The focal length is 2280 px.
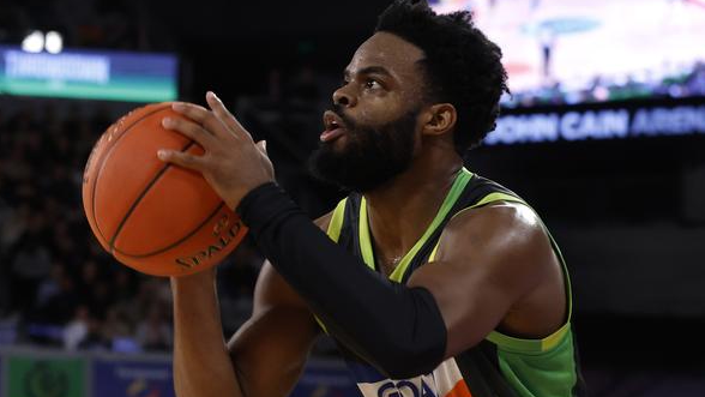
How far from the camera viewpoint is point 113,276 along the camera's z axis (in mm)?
21358

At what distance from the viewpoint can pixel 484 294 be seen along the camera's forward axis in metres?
4.54

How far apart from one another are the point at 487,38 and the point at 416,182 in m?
0.40

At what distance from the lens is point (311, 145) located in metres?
23.3

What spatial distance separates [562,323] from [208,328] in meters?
0.88

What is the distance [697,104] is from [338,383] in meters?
4.36

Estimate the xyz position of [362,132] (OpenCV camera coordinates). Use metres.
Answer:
(0.02, -0.15, 5.07)

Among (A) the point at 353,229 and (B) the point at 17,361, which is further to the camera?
(B) the point at 17,361

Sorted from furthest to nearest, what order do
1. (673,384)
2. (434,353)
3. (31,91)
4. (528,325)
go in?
(31,91)
(673,384)
(528,325)
(434,353)

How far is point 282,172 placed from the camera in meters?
23.5

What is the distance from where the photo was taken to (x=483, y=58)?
17.6 feet

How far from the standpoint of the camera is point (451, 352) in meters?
4.40

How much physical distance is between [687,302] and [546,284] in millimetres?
16169

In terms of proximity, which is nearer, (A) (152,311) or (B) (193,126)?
(B) (193,126)

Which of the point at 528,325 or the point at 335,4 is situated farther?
the point at 335,4

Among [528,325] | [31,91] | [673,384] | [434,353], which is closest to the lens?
[434,353]

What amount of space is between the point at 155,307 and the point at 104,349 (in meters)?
1.28

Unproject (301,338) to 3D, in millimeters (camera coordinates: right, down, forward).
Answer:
(-134, 369, 5997)

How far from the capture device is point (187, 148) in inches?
182

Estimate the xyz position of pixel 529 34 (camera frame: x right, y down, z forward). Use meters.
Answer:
(1.62, -1.50, 20.84)

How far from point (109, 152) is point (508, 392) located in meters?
1.07

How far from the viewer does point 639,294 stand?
841 inches

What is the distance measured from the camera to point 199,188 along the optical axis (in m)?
4.67
